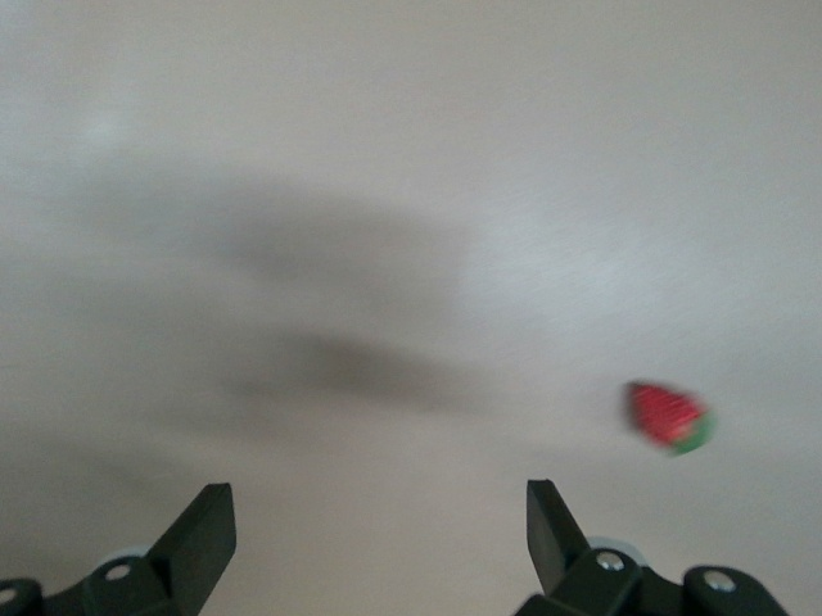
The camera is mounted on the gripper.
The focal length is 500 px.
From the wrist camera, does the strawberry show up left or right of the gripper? Right.
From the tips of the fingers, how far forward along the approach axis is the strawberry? 9.2 centimeters.
